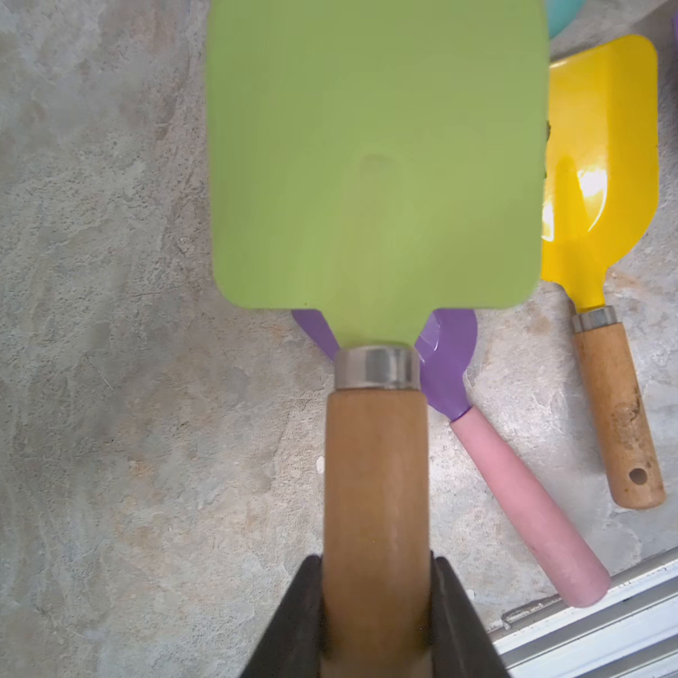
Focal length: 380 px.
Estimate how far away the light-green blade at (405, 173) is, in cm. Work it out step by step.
Actual span ≈ 7.5 cm
Endpoints: (211, 173), (543, 173)
Span in the image = 543 - 211 = 332 px
Depth = focal length × actual span / span in the image = 380 × 7.5 / 332 = 8.6 cm
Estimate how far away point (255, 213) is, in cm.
8.7
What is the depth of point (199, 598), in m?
0.230
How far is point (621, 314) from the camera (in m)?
0.190
